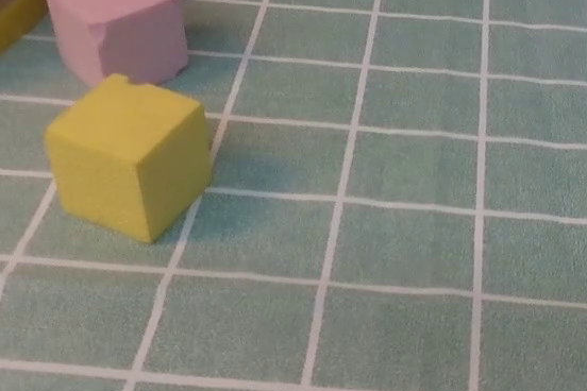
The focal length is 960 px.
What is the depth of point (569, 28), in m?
0.416
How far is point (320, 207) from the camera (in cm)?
32.7
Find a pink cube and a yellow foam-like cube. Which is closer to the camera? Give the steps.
Pink cube: pixel (115, 6), depth ≈ 34.7 cm
Yellow foam-like cube: pixel (129, 155), depth ≈ 28.9 cm
Depths: 28.9 < 34.7
Answer: yellow foam-like cube
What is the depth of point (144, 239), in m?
0.310
